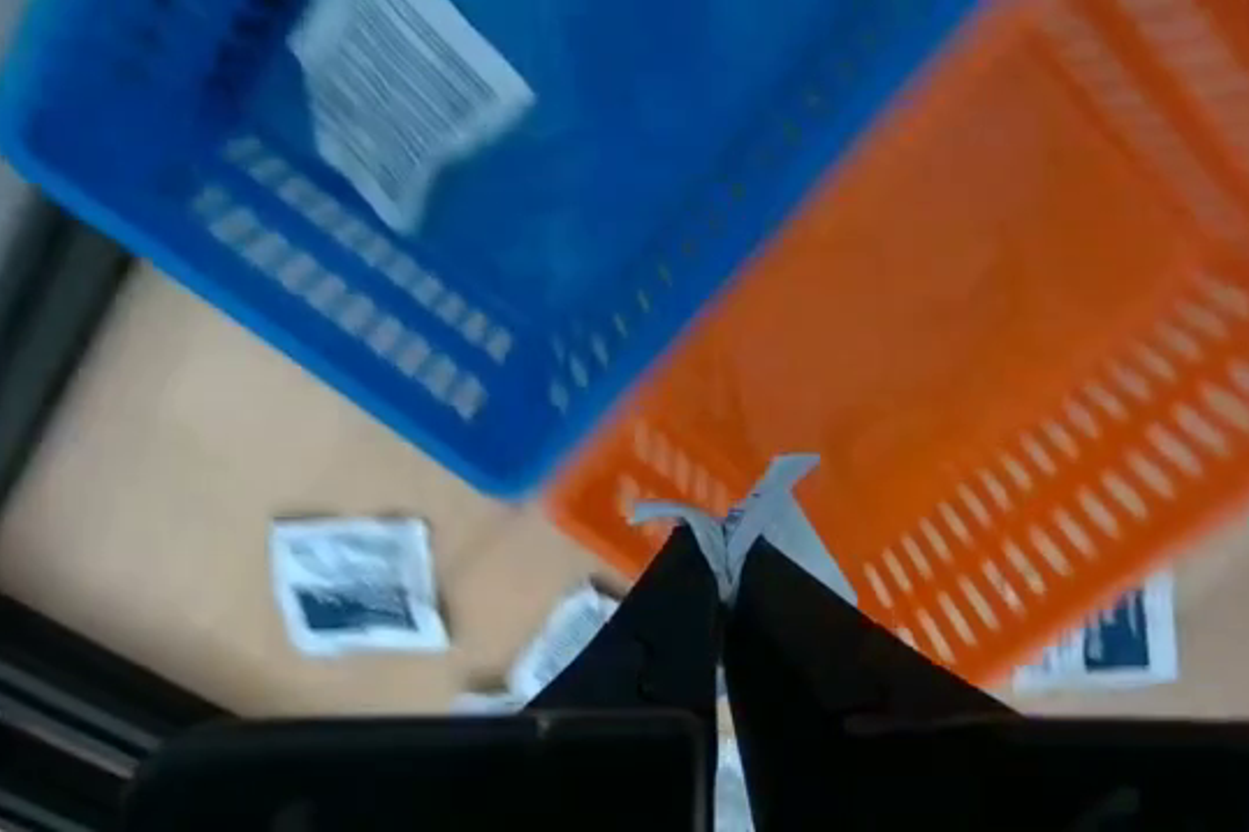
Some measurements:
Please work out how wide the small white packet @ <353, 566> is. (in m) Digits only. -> 0.049
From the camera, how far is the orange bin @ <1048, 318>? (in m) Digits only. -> 0.188
